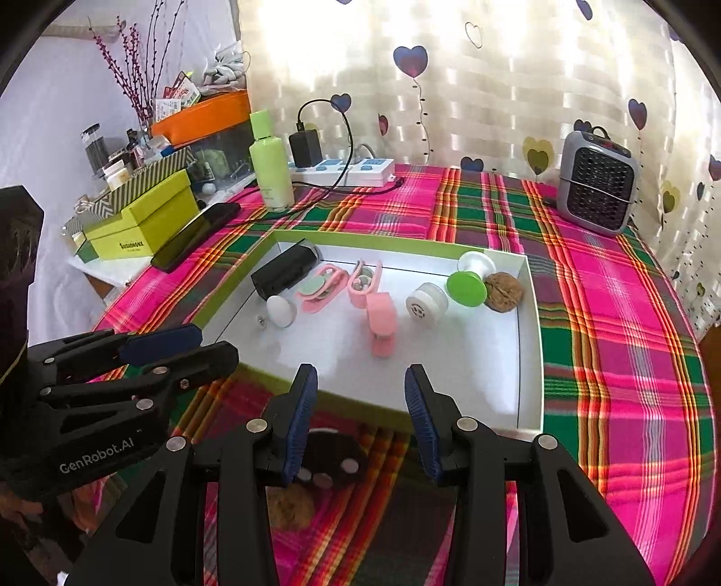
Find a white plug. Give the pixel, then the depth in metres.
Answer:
(280, 310), 0.207 metres

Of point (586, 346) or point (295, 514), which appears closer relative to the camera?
point (295, 514)

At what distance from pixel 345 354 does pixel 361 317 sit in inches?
1.40

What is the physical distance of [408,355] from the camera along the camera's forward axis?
187mm

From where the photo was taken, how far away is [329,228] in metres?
0.323

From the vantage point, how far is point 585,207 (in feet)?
0.840

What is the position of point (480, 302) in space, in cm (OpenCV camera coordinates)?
(9.3, 0.0, 19.7)

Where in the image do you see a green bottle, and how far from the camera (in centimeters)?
(270,166), 33.4 centimeters

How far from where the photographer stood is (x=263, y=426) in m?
0.076

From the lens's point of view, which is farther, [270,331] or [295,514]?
[270,331]

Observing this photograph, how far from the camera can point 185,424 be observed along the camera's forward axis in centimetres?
16.3

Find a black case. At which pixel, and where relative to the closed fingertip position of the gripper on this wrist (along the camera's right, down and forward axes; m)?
(282, 272), offset (-0.067, -0.062, 0.104)

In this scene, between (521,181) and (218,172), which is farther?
(218,172)

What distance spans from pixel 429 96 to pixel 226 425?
1.794ft

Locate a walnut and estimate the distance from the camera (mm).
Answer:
(504,292), 185 mm

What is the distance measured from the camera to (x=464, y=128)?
1.321 feet

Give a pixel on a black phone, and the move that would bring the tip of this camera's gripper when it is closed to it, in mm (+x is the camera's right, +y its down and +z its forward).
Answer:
(198, 235), offset (-235, -136, 220)

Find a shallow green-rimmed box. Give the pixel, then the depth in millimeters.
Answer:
(533,342), 150 millimeters

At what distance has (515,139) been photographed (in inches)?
15.47

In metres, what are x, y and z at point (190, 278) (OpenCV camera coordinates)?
(-0.206, -0.030, 0.296)

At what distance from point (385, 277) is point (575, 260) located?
0.219 meters

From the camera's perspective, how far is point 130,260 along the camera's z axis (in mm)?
382

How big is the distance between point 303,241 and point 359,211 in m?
0.116
